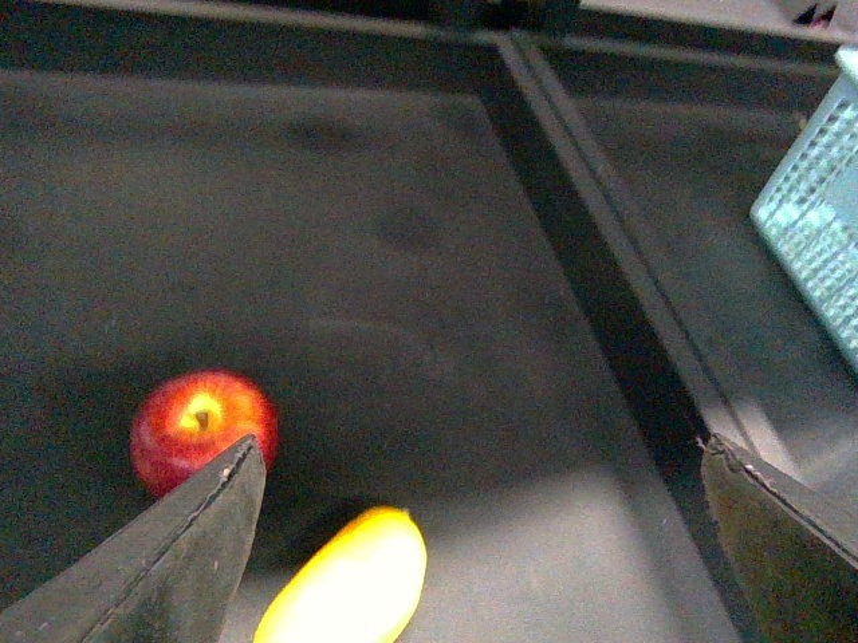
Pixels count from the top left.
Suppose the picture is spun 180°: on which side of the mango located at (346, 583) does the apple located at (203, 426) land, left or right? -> Right.
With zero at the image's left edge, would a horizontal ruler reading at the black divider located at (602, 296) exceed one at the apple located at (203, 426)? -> Yes.
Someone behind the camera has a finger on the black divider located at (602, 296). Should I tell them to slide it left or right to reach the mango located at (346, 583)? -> Left.
